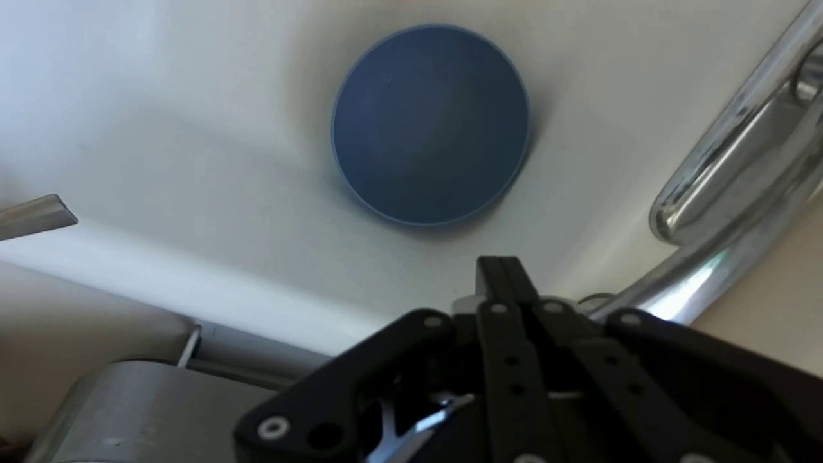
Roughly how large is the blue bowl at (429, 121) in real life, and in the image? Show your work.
Real size ≈ 17.3 cm
Edge pixels: (430, 25), (430, 225)
Apparent size = 225 − 25 = 200 px
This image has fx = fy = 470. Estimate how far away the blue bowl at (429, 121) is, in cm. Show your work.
Depth = focal length × real size ÷ apparent size = 470 × 17.3 ÷ 200 = 40.7 cm
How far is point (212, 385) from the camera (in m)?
0.28
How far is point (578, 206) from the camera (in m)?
0.37
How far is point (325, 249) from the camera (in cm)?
37.5
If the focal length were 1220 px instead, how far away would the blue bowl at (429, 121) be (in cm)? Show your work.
Depth = focal length × real size ÷ apparent size = 1220 × 17.3 ÷ 200 = 105.5 cm
